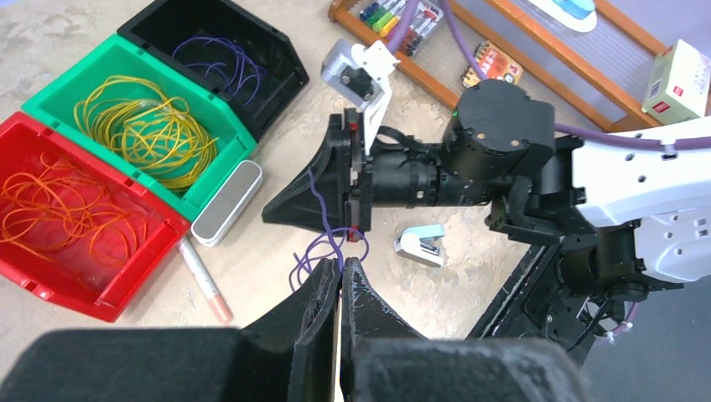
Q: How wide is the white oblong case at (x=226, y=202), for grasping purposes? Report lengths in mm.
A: 35 mm
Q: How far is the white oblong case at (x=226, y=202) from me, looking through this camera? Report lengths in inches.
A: 15.7 in
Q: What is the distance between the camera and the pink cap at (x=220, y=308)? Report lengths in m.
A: 0.394 m
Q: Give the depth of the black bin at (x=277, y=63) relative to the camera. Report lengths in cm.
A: 47.4 cm
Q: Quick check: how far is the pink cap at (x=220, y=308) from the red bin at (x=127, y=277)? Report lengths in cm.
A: 9.7 cm
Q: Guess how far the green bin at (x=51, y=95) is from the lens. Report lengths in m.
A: 0.348 m
